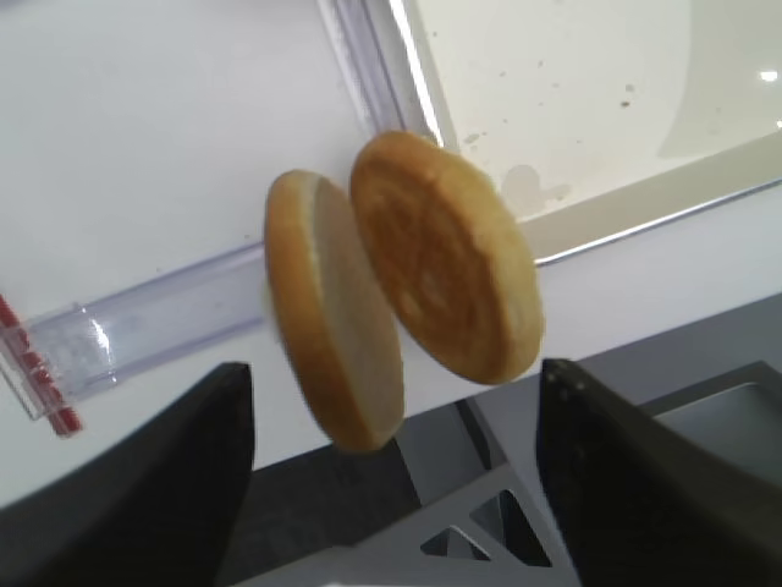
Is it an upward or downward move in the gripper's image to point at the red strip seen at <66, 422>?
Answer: Go down.
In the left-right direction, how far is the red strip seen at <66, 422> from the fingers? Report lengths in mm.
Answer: It's 139 mm to the left.
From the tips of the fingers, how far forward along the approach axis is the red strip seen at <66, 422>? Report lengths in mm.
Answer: It's 114 mm.
